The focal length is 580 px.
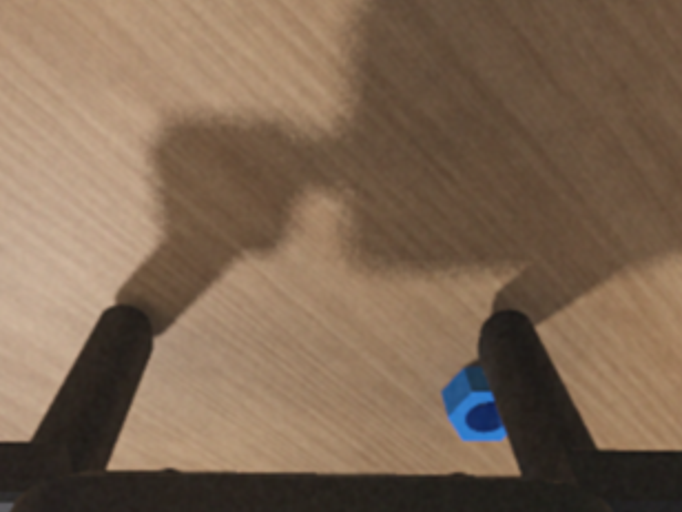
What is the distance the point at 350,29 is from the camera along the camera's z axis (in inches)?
3.91

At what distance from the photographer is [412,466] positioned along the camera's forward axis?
16.1 centimetres

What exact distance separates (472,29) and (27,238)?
0.097 metres

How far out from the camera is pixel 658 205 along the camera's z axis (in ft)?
0.398

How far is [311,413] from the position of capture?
0.149 m

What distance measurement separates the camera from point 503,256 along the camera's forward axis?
126 mm

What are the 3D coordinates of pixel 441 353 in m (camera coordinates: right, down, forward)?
(0.024, 0.023, 0.140)

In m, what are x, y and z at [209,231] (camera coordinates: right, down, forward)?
(-0.028, -0.005, 0.119)

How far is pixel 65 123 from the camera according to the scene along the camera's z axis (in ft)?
0.346

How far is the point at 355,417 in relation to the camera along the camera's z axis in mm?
150

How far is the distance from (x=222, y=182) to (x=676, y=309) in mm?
106

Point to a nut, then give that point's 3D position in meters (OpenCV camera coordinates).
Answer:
(479,417), at (0.034, 0.040, 0.146)

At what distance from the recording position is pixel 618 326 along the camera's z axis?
0.453 feet
